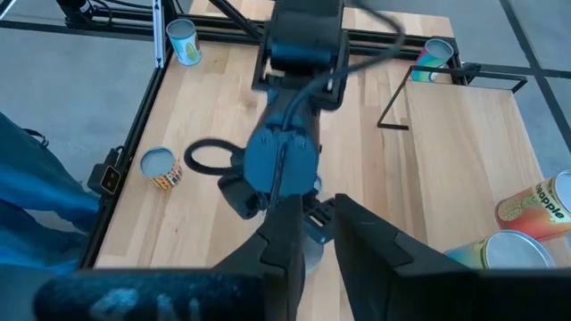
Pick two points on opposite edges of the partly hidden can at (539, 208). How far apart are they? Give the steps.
Real size ≈ 6.4 cm
Edges: (530, 188), (553, 237)
Size in the image = √((553 - 530)² + (237 - 188)²) = 54 px
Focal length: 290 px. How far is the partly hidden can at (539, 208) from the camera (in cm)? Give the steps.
Depth = focal length × real size / size in the image = 290 × 6.4 / 54 = 34.4 cm
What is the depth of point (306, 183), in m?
0.232
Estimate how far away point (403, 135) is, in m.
0.645
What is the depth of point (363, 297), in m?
0.074
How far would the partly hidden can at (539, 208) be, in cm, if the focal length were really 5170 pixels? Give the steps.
Depth = focal length × real size / size in the image = 5170 × 6.4 / 54 = 612.7 cm
